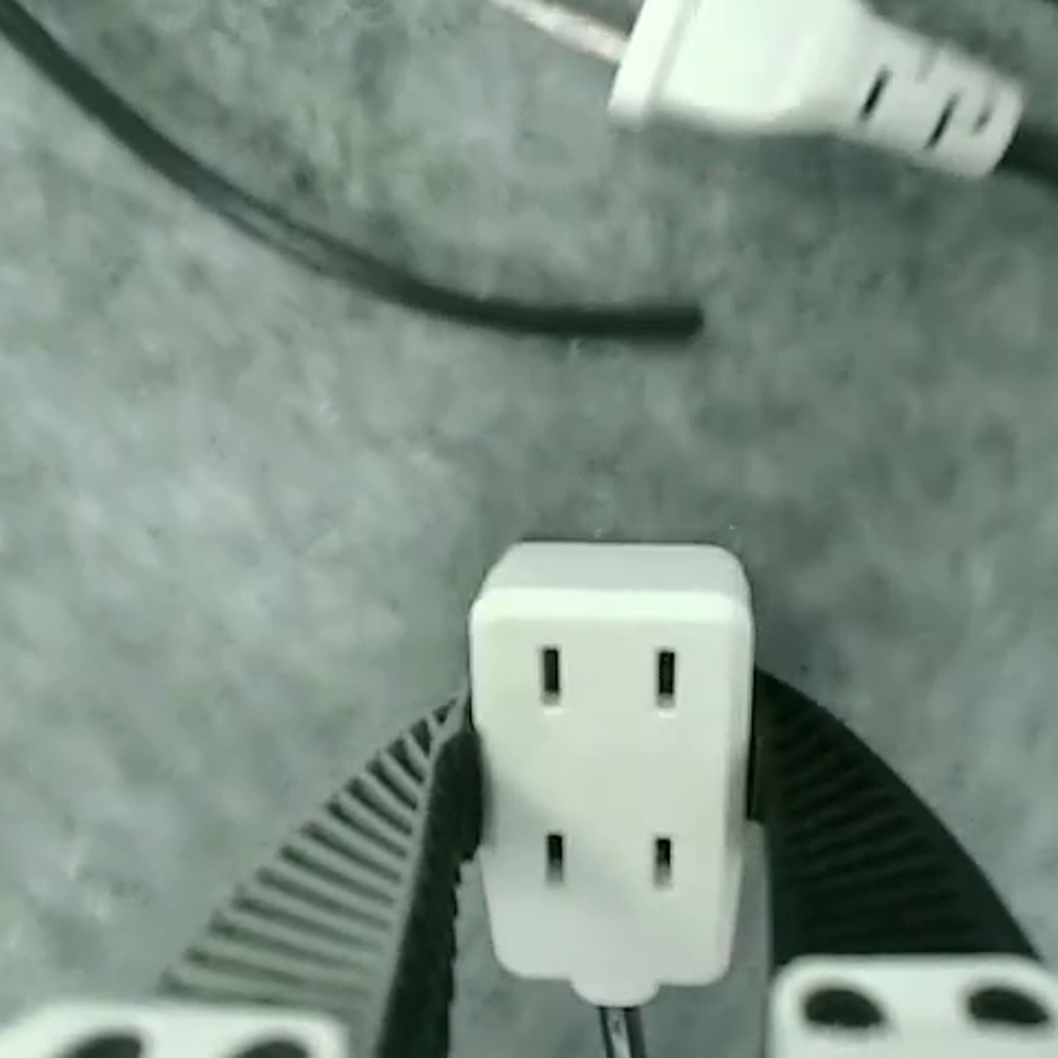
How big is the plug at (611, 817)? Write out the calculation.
Real size ≈ 5.1 cm
Edge pixels: (611, 545), (611, 1006)
Apparent size = 1006 - 545 = 461 px
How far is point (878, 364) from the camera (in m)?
0.103
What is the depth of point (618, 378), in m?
0.105
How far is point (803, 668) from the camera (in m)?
0.118
